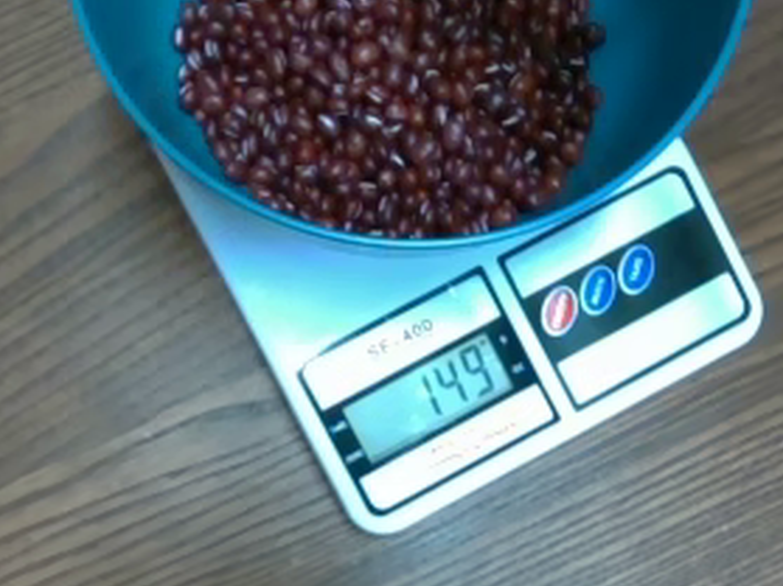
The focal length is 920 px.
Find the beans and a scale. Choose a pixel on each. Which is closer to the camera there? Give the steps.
Beans: at (380, 60), depth: about 25.5 cm
Scale: at (669, 304), depth: about 29.5 cm
Depths: 25.5 < 29.5
Closer to the camera: beans
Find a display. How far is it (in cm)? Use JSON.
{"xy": [427, 379], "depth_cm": 29.0}
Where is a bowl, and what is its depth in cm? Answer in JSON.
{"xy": [705, 1], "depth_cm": 23.0}
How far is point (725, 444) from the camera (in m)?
0.31
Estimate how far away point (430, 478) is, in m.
0.29
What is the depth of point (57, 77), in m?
0.32
